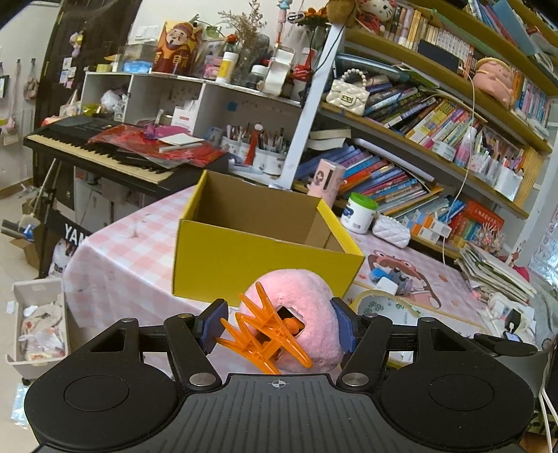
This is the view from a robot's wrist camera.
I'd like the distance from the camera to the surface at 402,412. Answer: It's roughly 4.5 centimeters from the lens.
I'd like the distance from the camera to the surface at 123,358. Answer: It's roughly 6.2 centimeters from the lens.
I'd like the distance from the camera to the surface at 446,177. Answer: It's roughly 83.5 centimeters from the lens.
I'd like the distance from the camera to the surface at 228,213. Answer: It's roughly 50.4 centimeters from the lens.
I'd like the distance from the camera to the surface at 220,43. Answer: It's roughly 87.6 centimeters from the lens.
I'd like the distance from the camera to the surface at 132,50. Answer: It's roughly 82.2 centimeters from the lens.
